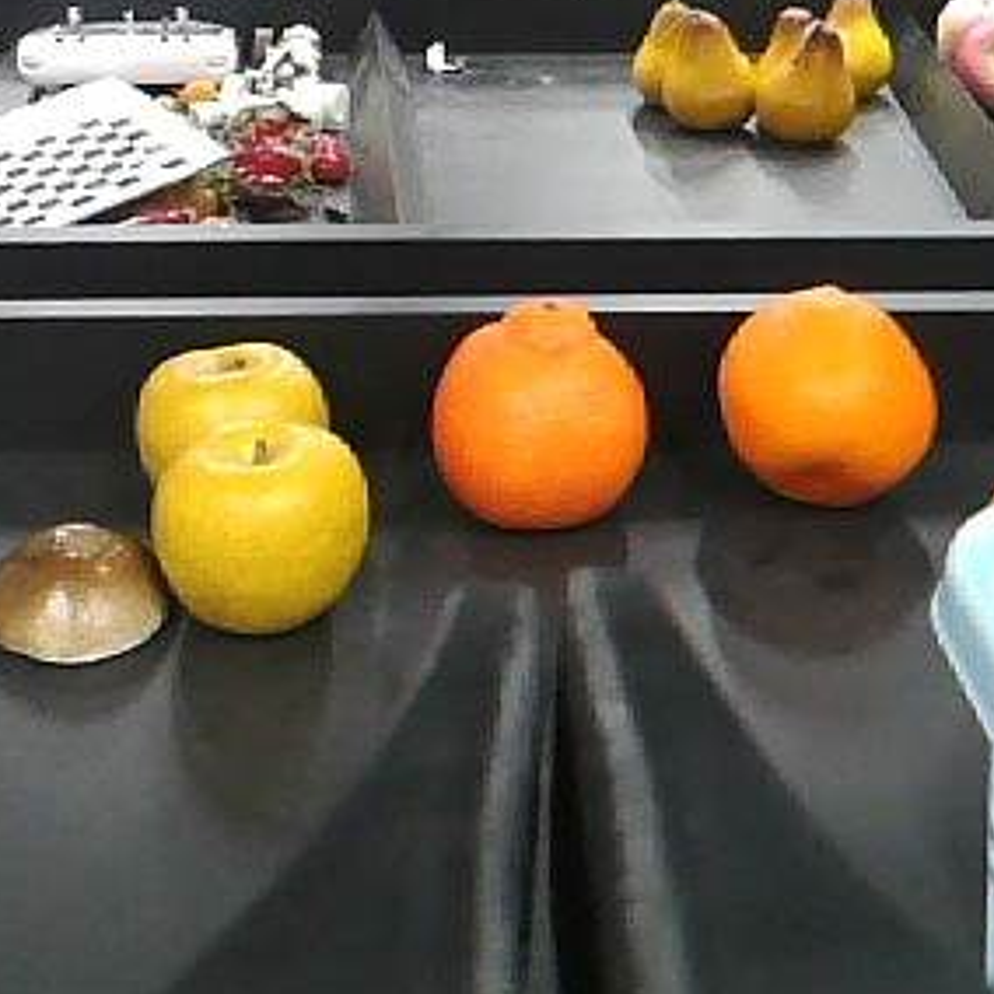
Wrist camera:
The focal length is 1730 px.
In this image, is the orange at [824, 386] narrower than 4 centimeters?
a) Yes b) No
b

